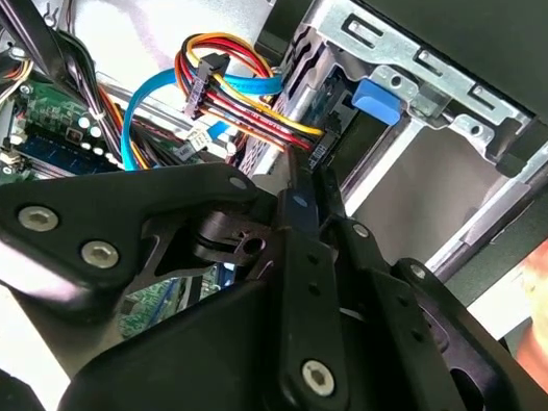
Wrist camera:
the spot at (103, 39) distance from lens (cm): 27.9
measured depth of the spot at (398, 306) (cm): 9.1
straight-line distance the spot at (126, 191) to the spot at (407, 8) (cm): 8.9
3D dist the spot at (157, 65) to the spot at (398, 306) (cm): 25.6
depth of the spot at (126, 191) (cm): 8.7
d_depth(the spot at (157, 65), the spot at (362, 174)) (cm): 12.5
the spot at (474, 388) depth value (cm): 9.6
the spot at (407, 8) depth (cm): 11.2
